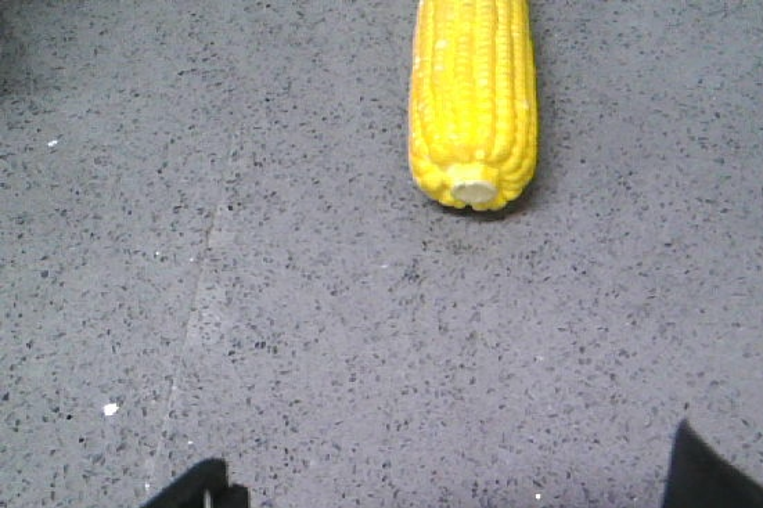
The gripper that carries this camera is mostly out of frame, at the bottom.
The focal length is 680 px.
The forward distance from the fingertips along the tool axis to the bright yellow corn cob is 6.9 in.
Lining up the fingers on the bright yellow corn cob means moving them 0.3 in to the right and 2.4 in up.
